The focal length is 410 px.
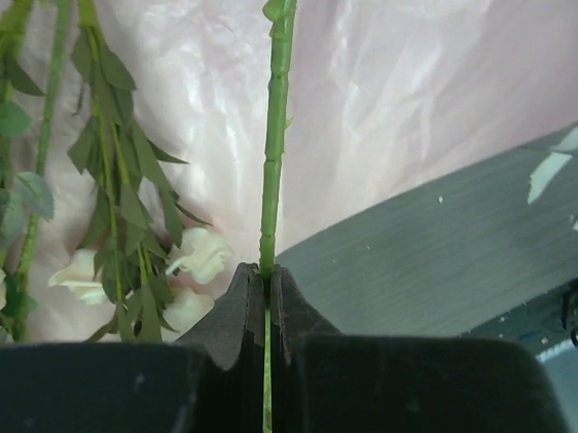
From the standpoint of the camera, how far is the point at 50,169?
0.249 m

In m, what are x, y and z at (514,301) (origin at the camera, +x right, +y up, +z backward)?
(0.266, -0.101, -0.480)

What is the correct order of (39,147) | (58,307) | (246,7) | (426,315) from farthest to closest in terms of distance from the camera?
(426,315) → (58,307) → (246,7) → (39,147)

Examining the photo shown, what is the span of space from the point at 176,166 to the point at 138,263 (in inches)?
2.82

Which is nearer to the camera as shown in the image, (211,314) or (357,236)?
(211,314)

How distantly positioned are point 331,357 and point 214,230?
0.259 metres

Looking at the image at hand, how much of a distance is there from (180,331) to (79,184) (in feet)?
0.392

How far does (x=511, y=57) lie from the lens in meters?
0.255

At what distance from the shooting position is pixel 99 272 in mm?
252

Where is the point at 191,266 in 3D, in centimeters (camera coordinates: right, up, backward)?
(-6.7, -3.5, -27.5)

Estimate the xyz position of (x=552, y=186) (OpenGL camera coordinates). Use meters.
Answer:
(0.269, 0.030, -0.418)

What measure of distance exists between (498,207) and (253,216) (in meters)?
0.251

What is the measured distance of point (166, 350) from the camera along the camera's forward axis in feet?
0.109

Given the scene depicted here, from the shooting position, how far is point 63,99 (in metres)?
0.229

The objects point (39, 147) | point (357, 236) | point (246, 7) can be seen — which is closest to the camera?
point (39, 147)

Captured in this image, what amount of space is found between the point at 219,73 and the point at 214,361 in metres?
0.250

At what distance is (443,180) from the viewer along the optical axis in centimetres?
36.7

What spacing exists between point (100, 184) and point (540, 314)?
522 mm

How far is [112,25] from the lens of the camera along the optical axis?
0.759ft

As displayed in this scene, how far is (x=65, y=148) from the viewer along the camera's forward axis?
0.247 meters

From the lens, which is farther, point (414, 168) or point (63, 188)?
point (414, 168)

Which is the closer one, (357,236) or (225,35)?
(225,35)

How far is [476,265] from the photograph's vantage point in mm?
431
